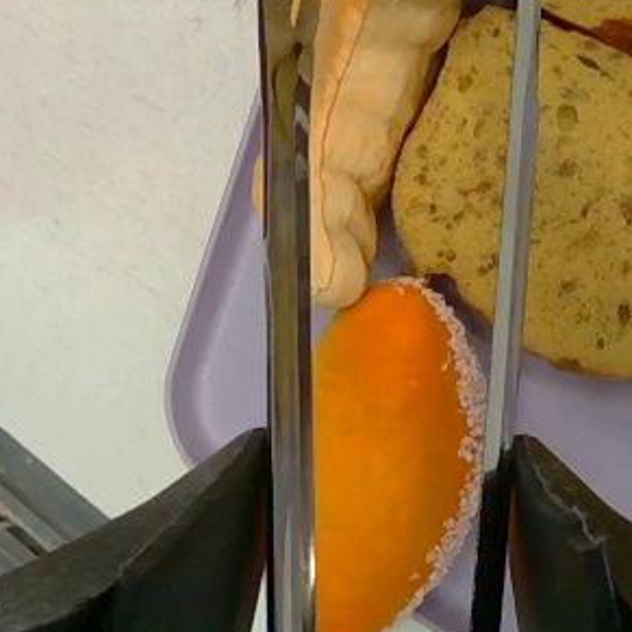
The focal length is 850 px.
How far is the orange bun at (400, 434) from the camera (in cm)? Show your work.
Actual size ~ 9.8 cm
Edge pixels: (400, 279), (400, 620)
Apparent size = 620 - 279 = 341 px
Depth = focal length * actual size / apparent size = 850 * 9.8 / 341 = 24.4 cm
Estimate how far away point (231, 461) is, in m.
0.128
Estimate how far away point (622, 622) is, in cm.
7.3
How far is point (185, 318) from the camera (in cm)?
30.5
